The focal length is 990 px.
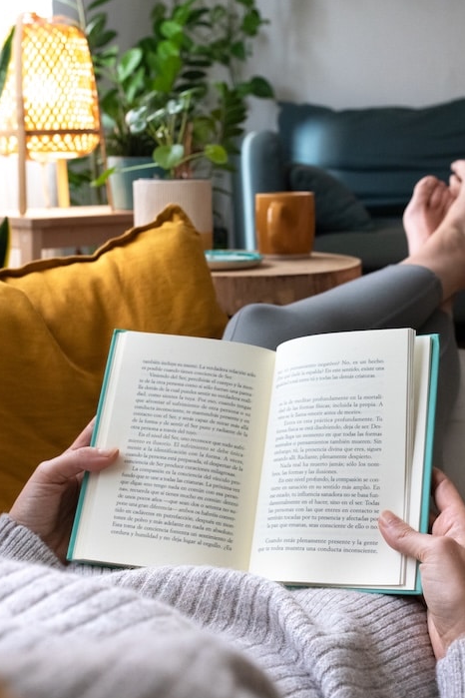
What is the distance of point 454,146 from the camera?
143 inches

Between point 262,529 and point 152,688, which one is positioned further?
point 262,529

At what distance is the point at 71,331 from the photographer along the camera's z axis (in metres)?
1.04

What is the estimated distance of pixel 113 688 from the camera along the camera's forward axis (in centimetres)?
29

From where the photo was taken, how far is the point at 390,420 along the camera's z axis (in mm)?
833

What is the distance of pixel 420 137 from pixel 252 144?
785 millimetres

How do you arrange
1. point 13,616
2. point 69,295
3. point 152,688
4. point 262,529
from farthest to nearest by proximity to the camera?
point 69,295
point 262,529
point 13,616
point 152,688

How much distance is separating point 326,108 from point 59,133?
182 centimetres

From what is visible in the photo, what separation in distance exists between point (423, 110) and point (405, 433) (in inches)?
123

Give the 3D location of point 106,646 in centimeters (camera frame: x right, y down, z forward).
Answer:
(-4, 9, 31)

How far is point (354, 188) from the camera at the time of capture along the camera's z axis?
3.67 metres

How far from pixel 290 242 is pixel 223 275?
0.91ft

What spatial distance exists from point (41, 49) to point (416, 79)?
226 cm

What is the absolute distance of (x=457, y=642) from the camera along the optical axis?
2.32ft

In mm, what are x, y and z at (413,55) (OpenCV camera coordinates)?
(741, -1201, 4056)

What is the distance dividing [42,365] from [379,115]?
9.76 ft

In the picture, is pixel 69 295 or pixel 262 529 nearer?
pixel 262 529

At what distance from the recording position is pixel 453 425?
4.39 ft

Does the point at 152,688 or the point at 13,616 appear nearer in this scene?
the point at 152,688

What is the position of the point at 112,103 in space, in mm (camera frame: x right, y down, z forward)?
(-327, -668, 2676)

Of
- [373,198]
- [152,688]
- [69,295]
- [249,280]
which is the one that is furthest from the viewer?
[373,198]

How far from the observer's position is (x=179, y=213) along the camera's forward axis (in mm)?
1227

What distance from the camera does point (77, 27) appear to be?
2.29 metres
